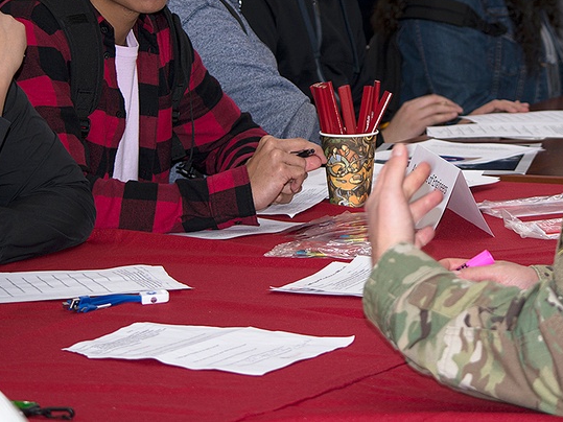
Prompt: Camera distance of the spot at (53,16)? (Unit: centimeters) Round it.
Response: The camera sees the spot at (53,16) at a depth of 257 cm.

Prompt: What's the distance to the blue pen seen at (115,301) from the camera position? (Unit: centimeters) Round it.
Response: Measured from the camera, the blue pen seen at (115,301) is 208 cm away.

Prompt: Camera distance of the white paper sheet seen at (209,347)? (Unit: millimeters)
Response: The estimated depth of the white paper sheet seen at (209,347) from the camera is 1938 mm.

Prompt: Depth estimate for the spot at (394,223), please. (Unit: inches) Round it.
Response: The distance from the camera to the spot at (394,223) is 75 in.

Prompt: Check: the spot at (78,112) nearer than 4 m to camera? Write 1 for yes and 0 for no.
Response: 1

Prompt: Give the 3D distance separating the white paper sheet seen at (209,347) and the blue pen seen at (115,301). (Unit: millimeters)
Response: Measured in 3D, the distance from the white paper sheet seen at (209,347) to the blue pen seen at (115,301) is 188 mm.

